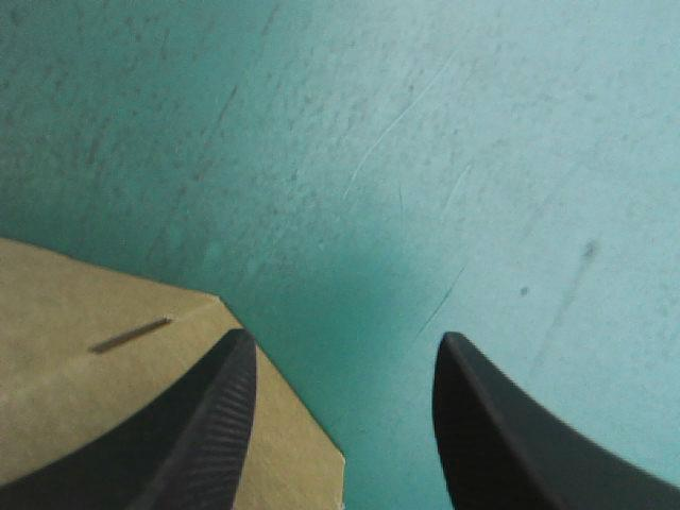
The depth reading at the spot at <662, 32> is 25.3 centimetres.
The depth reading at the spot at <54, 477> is 6.4 centimetres.
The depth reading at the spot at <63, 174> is 26.7 centimetres.
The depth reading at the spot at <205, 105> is 26.4 centimetres.
